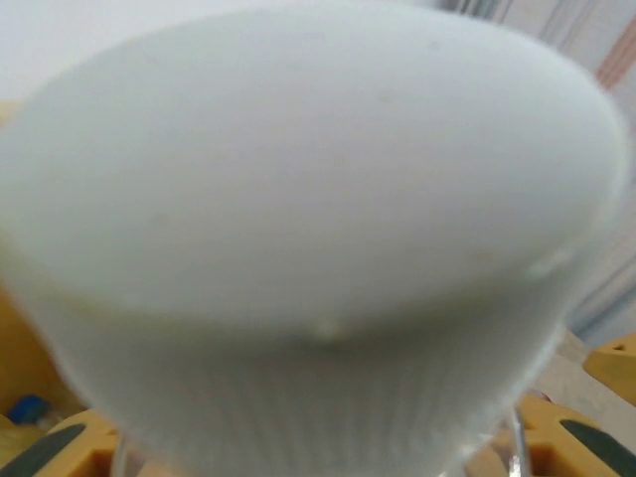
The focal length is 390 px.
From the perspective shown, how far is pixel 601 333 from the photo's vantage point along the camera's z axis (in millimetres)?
664

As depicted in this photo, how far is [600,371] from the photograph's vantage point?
8.24 inches

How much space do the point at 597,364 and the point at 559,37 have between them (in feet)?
1.912

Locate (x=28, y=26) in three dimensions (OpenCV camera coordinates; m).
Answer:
(-0.303, -0.222, 0.407)

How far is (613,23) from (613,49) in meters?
0.034

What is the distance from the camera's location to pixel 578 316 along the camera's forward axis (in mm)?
686

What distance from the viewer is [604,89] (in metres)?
0.566

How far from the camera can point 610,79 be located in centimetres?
55.8

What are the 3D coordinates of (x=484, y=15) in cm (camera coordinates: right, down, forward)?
(29.8, -38.5, 67.0)

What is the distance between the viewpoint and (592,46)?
1.849ft

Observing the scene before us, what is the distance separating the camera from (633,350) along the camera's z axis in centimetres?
20.3

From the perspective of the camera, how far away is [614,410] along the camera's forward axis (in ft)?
1.792

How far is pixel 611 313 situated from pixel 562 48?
1.439 ft

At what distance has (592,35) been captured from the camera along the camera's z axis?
56.0 centimetres

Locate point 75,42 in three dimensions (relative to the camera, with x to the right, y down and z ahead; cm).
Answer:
(-27.2, -22.1, 43.6)
